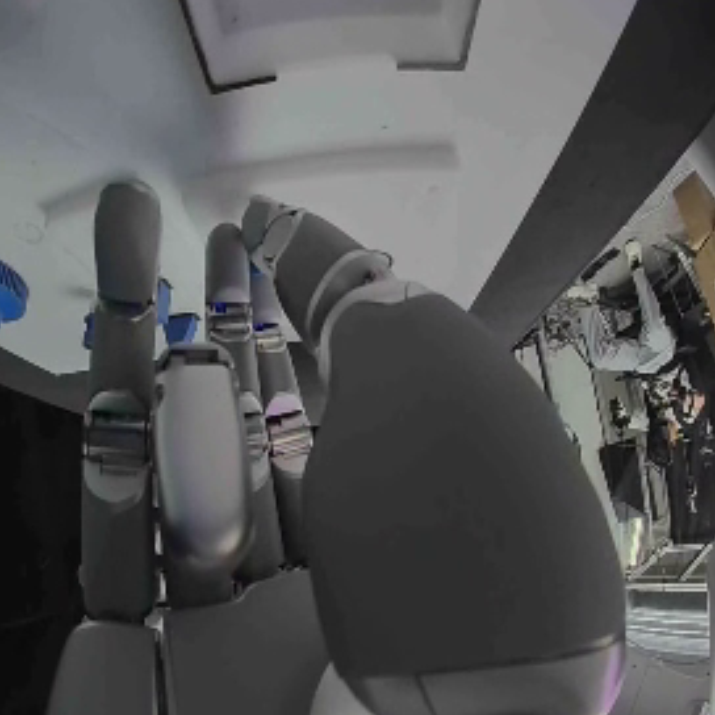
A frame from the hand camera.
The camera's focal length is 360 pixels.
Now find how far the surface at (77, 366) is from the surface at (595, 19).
39.0 cm

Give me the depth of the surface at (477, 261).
20.5 cm

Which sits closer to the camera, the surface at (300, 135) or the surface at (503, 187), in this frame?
the surface at (300, 135)

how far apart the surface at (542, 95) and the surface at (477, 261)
10.3 cm

